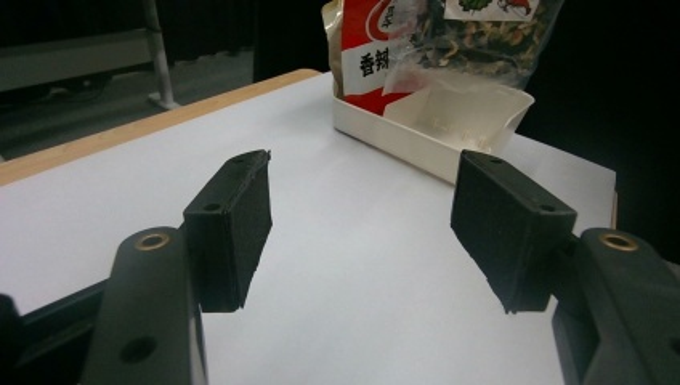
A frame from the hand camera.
The camera is separated from the spot at pixel (315, 225) by 342 millimetres.
The camera is separated from the spot at pixel (496, 310) by 290 millimetres.
The camera is separated from the spot at pixel (414, 254) by 328 millimetres.
The camera is separated from the spot at pixel (406, 337) by 259 millimetres.
The camera is separated from the spot at pixel (223, 37) by 2459 millimetres.
The camera is separated from the spot at pixel (154, 188) by 355 millimetres.
The distance from the camera to the spot at pixel (507, 295) is 87 millimetres.
